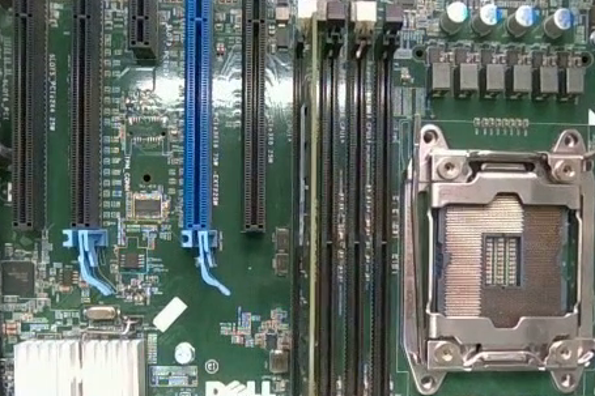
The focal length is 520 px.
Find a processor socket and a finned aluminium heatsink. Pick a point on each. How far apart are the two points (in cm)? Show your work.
Processor socket: at (498, 222), depth ≈ 19.6 cm
Finned aluminium heatsink: at (80, 390), depth ≈ 18.2 cm
Offset in the image plane ≈ 16.5 cm
Depth offset = 19.6 - 18.2 = 1.4 cm
Straight-line distance = sqrt(offset in the image plane^2 + depth offset^2) = sqrt(16.5^2 + 1.4^2) = 16.6 cm
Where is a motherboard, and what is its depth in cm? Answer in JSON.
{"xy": [297, 164], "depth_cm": 19.4}
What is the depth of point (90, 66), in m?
0.187
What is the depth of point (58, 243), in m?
0.190
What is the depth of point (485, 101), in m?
0.198
